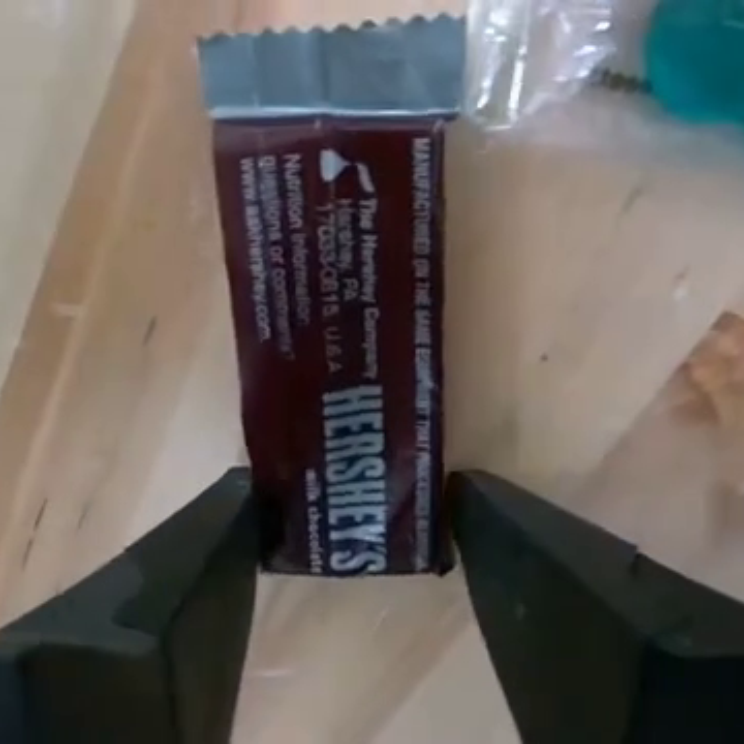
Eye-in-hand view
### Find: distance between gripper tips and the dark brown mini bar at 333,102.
2.4 inches

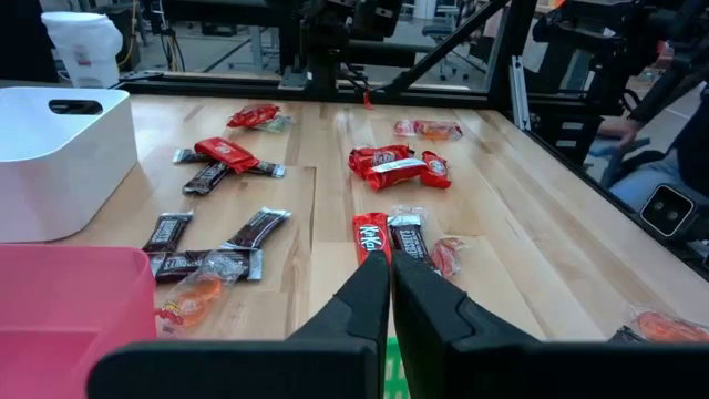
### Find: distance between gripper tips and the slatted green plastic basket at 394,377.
5.8 inches

